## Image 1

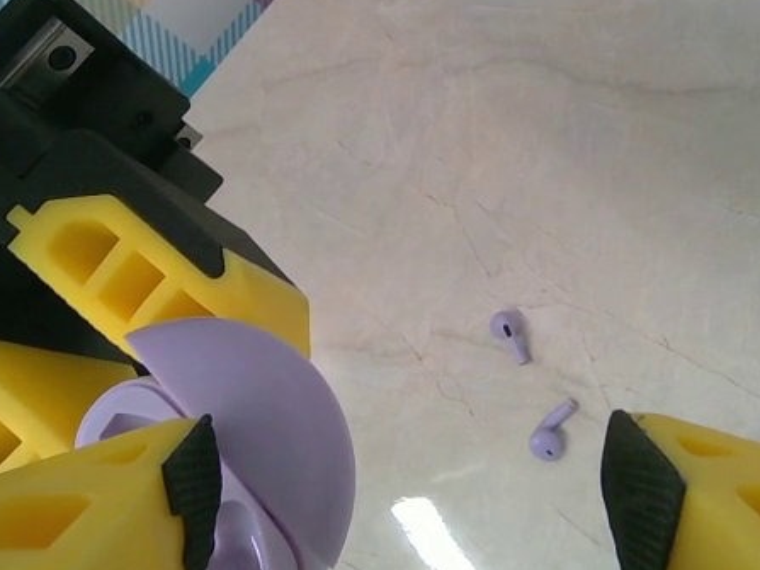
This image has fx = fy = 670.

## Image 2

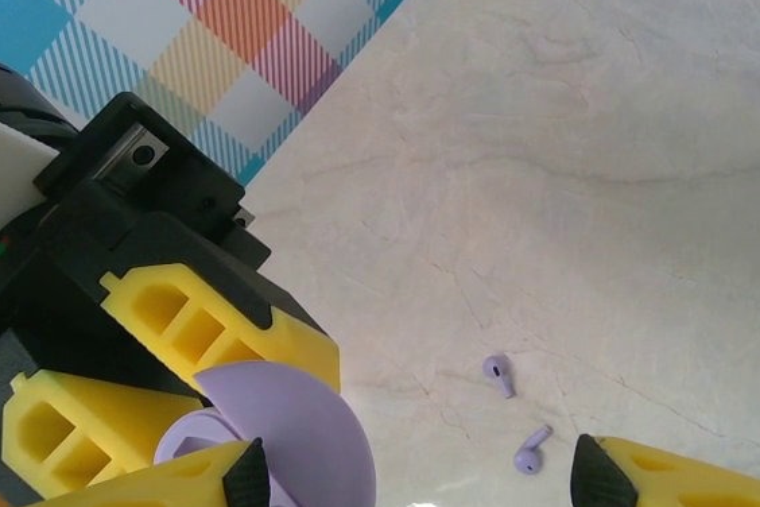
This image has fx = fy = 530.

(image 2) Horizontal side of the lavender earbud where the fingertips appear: left
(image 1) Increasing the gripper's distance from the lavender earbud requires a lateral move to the left.
